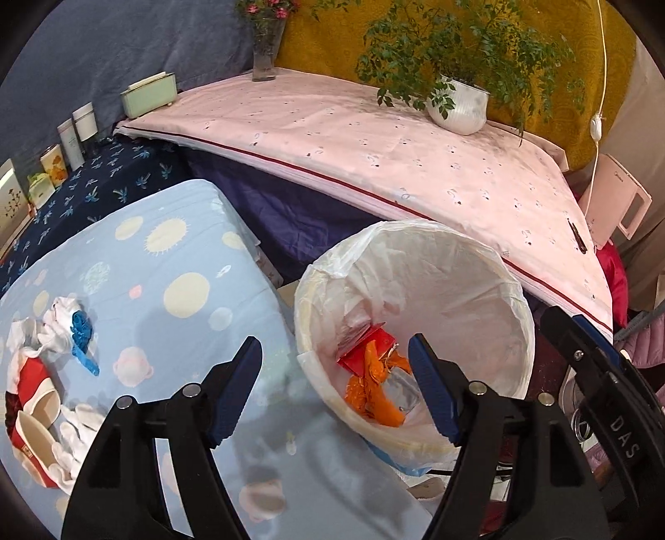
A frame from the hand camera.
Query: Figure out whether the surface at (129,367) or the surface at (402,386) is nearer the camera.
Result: the surface at (129,367)
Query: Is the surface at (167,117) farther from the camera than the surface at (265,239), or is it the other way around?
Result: the surface at (265,239)
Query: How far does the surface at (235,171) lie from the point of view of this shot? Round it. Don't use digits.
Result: sixty-two centimetres
